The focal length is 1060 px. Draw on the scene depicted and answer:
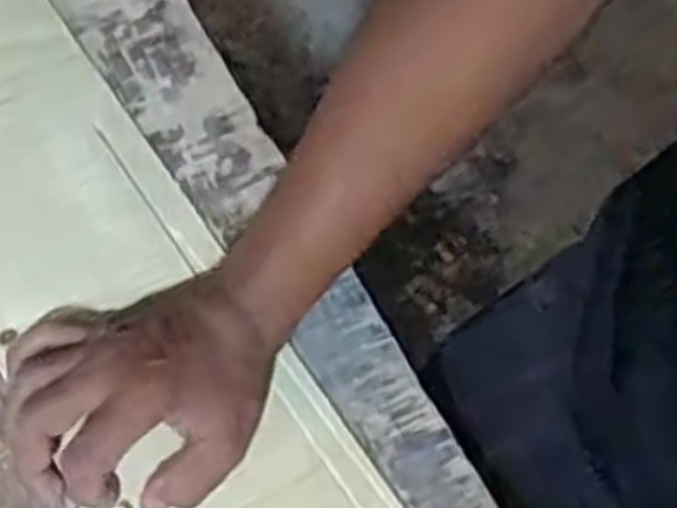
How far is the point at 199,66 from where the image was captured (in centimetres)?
66.7

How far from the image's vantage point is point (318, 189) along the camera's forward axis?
0.51m

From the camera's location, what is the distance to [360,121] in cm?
50.2

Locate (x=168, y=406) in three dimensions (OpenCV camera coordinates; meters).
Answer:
(-0.079, 0.071, 0.490)

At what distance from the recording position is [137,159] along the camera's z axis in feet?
2.03

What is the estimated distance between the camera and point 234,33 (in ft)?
5.62

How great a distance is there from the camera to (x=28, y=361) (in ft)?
1.68

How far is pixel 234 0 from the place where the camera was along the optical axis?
1.75 meters

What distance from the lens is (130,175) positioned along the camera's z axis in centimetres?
61.2

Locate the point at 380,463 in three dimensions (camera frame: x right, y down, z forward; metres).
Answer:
(0.020, 0.109, 0.565)

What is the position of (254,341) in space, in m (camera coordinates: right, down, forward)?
(-0.041, 0.042, 0.516)

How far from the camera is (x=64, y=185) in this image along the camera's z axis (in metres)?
0.59
